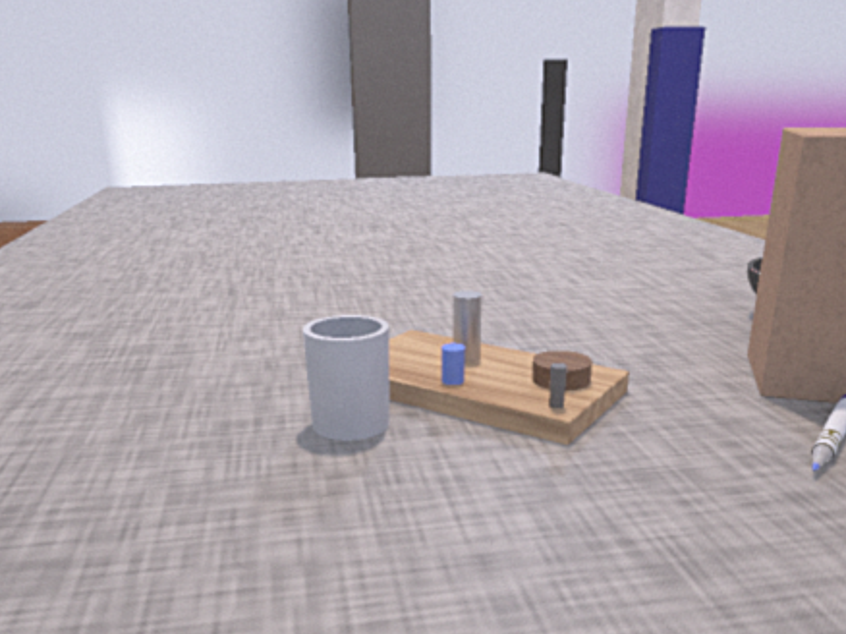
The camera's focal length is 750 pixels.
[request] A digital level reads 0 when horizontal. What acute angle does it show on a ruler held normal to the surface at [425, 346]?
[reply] 90°
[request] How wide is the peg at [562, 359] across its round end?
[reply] 2.9 cm
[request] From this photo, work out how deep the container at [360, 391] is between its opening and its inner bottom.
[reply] 4.1 cm
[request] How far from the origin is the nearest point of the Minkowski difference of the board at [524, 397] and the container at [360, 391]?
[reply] 1.5 cm
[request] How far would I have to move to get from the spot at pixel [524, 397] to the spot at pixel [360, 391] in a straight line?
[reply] 7.8 cm
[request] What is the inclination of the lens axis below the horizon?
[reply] 16°
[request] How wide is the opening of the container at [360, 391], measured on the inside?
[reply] 3.2 cm
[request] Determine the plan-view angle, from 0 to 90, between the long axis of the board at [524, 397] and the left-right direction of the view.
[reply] 34°
